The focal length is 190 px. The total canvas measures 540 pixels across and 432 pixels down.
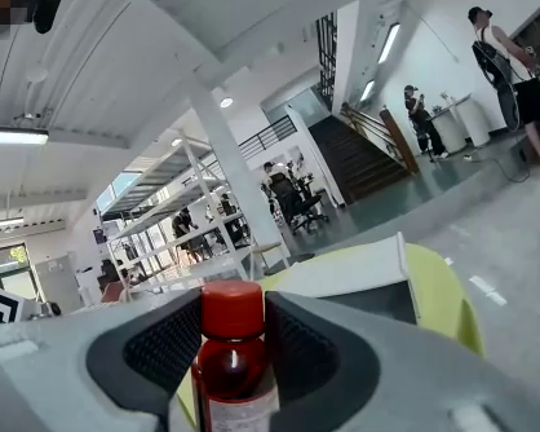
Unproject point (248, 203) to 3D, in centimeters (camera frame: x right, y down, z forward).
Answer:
(-22.5, -13.0, 206.2)

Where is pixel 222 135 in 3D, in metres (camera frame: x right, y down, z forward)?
(-0.518, -0.912, 2.034)

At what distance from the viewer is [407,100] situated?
298.9 centimetres

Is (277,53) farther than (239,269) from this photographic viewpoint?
Yes

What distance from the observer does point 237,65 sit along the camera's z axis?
6.089ft

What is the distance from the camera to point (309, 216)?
3.33m

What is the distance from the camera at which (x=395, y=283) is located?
247 mm

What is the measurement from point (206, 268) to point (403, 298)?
200.6 centimetres

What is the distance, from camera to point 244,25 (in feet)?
5.17

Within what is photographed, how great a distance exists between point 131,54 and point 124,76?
30.2 centimetres

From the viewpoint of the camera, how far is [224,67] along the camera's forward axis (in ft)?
6.15

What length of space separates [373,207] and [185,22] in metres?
3.08

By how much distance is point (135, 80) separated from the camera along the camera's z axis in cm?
155.2

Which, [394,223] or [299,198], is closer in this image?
[394,223]

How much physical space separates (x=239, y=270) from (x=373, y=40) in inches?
170.20

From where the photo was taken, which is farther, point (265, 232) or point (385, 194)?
point (385, 194)

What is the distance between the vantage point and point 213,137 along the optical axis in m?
2.04
